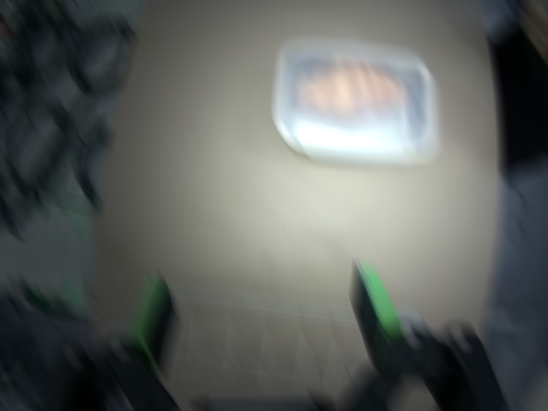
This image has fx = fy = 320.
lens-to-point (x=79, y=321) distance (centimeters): 138.4
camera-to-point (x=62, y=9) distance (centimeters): 64.6
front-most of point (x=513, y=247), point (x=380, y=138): point (x=380, y=138)
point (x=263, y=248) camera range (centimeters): 42.3
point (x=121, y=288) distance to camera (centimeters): 44.3
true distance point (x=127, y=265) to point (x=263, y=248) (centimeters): 21.1
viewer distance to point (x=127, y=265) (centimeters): 44.6
